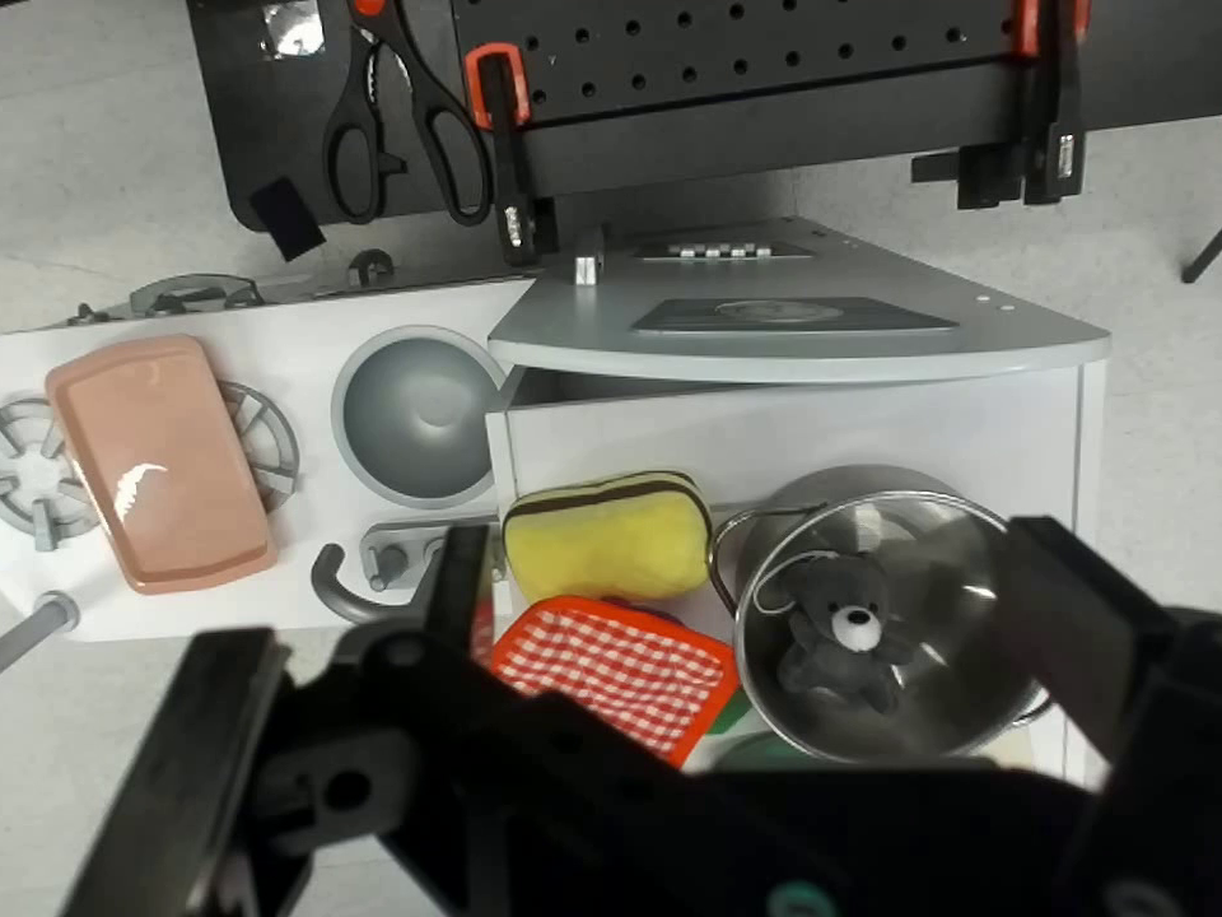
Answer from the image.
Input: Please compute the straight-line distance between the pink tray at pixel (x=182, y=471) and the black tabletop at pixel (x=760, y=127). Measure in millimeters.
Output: 593 millimeters.
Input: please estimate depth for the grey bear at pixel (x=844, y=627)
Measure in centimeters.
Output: 38.0 centimeters.
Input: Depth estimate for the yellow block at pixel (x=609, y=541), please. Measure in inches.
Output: 14.6 inches.
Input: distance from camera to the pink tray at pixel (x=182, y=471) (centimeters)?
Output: 82.8 centimeters.
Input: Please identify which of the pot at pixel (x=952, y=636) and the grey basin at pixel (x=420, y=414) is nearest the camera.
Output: The pot.
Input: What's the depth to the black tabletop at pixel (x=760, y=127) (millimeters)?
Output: 483 millimeters.
